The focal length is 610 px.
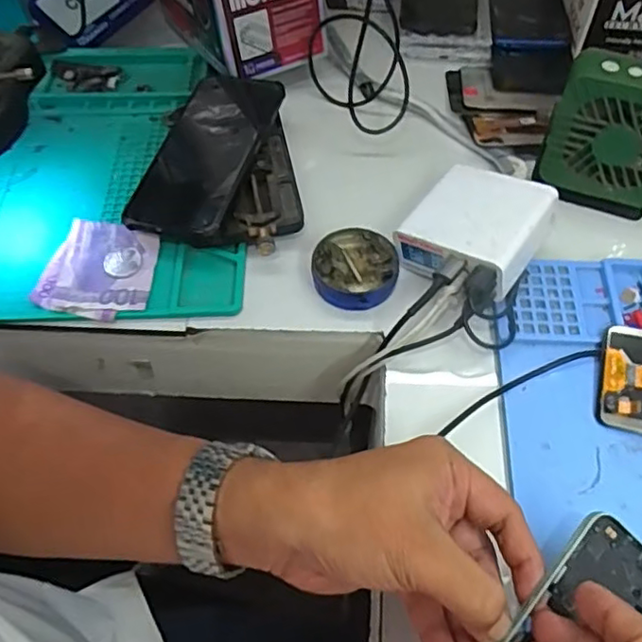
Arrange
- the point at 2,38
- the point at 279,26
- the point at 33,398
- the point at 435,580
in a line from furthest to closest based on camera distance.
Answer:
the point at 279,26 > the point at 2,38 > the point at 33,398 > the point at 435,580

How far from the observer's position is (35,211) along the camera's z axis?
0.498m

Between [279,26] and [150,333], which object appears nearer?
[150,333]

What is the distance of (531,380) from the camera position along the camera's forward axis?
0.393 metres

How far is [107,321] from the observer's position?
1.433 feet

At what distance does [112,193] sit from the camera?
50.1cm

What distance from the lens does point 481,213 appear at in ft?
1.373

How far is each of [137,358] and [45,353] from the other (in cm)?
6.7

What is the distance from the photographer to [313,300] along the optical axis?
43.9 cm

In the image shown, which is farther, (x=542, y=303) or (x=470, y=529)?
(x=542, y=303)

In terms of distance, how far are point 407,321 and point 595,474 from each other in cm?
14.7

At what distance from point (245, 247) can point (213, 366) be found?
9.5cm

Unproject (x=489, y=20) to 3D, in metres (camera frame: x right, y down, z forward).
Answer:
(0.165, -0.291, 0.580)

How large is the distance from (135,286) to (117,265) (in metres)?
0.026

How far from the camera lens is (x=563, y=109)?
42.7 cm

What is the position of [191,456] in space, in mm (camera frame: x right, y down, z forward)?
(-63, 67, 313)

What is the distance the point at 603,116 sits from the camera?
1.391 feet

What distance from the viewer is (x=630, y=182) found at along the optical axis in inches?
17.70

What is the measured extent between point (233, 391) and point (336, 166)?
0.682 feet

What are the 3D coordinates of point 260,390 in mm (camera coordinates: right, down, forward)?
(-47, 57, 518)

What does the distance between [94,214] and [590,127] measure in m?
0.376

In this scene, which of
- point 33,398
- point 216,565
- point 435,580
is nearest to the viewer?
point 435,580
